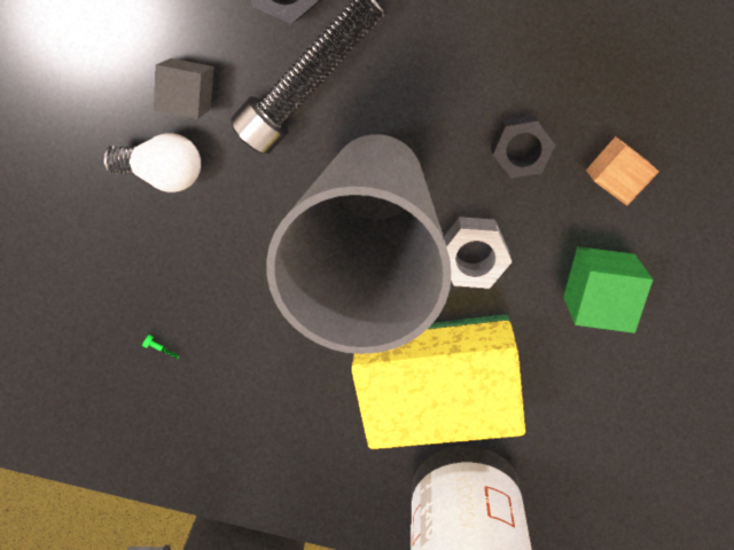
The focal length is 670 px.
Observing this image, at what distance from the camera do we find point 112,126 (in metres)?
0.345

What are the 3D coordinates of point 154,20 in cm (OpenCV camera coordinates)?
(-10.2, -12.2, 32.1)

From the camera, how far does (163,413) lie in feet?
1.391

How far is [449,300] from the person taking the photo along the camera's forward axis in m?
0.375

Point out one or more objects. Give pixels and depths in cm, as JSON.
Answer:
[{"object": "bolt", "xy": [306, 75], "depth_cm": 30.7}, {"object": "cup", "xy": [361, 252], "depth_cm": 32.1}, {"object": "block", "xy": [622, 171], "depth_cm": 31.5}, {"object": "cube", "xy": [607, 289], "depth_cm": 33.1}, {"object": "sponge", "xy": [443, 385], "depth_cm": 35.3}, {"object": "nut", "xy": [530, 162], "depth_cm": 32.8}]

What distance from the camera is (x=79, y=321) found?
0.398 m

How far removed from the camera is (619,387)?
391 mm

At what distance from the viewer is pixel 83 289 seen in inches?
15.30

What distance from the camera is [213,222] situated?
14.35 inches

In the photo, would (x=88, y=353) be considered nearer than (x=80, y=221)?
No

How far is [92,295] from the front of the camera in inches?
15.35

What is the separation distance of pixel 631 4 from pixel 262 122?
176 mm

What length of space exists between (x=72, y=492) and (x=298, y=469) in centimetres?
123.5

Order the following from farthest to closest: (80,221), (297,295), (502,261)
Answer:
(80,221) > (502,261) > (297,295)

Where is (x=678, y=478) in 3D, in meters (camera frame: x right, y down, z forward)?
(0.193, 0.126, 0.417)

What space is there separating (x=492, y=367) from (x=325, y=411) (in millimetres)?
119

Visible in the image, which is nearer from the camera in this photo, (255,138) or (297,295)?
(297,295)

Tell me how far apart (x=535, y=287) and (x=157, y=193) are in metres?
0.210
